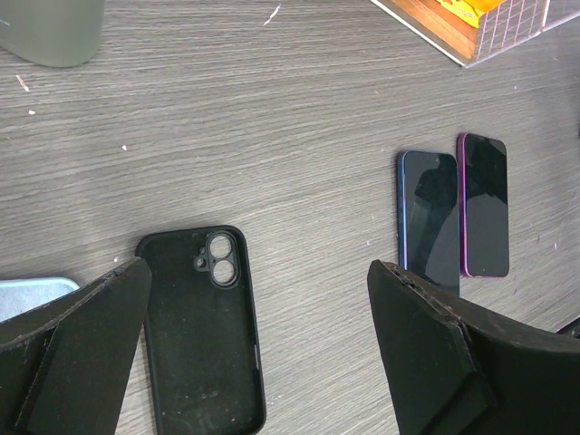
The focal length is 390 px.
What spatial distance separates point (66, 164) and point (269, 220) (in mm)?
143

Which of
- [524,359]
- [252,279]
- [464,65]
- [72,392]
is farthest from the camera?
[464,65]

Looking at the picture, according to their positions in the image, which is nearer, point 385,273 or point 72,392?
point 72,392

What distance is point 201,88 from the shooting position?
279mm

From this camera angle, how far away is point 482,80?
43.1cm

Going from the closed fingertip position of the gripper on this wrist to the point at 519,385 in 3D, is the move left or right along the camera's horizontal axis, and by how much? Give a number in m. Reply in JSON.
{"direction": "right", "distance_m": 0.047}

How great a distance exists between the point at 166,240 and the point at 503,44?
35.6 centimetres

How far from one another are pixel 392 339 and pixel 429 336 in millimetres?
28

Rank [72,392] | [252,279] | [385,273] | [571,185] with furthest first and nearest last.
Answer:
[571,185], [252,279], [385,273], [72,392]

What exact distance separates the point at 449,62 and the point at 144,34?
303 millimetres

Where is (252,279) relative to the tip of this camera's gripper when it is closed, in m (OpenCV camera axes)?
(-0.018, 0.028, 0.142)

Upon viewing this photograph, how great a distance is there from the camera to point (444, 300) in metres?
0.101

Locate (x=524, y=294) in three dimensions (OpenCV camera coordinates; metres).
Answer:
(0.262, 0.087, 0.447)

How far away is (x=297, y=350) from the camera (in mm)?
306

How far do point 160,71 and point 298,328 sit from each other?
21.5cm

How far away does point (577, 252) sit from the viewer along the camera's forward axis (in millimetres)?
504

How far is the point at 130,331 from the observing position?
123 millimetres

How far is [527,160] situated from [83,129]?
1.516 feet

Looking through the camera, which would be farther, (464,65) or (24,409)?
(464,65)

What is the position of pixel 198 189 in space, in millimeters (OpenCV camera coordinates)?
(-65, -19, 274)

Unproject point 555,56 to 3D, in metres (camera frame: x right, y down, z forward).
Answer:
(0.331, -0.201, 0.501)

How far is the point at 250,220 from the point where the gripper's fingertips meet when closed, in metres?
0.145

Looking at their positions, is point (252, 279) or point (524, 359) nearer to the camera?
point (524, 359)

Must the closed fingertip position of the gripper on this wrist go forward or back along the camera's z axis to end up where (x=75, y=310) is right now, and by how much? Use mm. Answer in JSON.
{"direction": "back", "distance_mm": 59}

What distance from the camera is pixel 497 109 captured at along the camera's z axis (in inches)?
17.36

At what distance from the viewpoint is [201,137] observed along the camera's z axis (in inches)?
10.91

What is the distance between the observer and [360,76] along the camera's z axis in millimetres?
350
